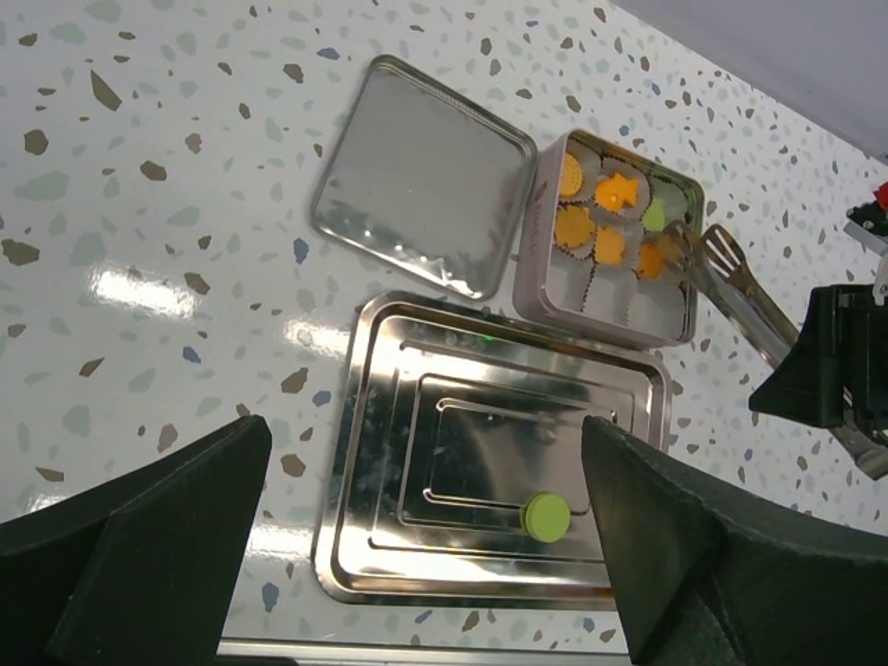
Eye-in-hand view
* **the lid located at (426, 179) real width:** 19 centimeters
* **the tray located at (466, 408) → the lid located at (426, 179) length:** 21 centimeters
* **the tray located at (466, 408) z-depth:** 49 centimeters
